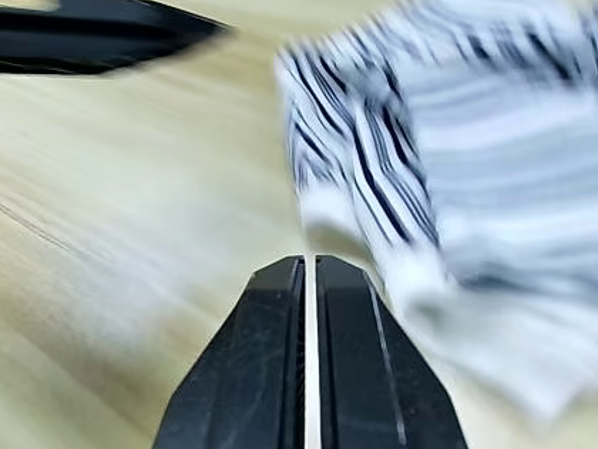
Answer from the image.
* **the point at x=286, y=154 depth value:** 22.7 centimetres
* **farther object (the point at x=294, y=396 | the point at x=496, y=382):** the point at x=496, y=382
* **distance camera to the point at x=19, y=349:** 17.5 centimetres
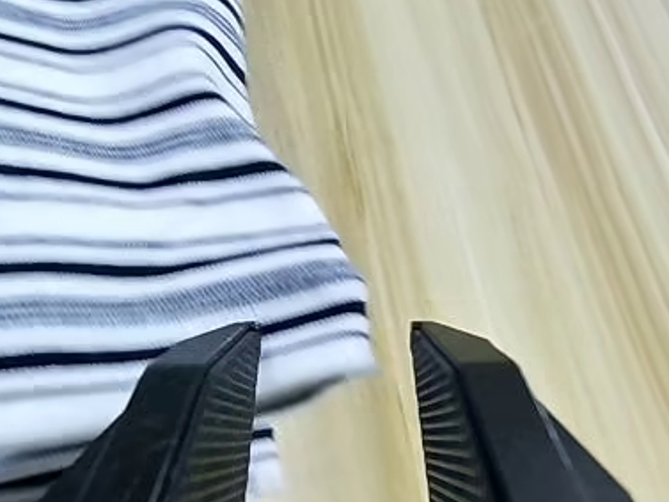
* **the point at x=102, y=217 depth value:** 13.1 centimetres
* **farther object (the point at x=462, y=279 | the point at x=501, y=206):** the point at x=501, y=206
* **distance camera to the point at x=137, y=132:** 14.8 centimetres
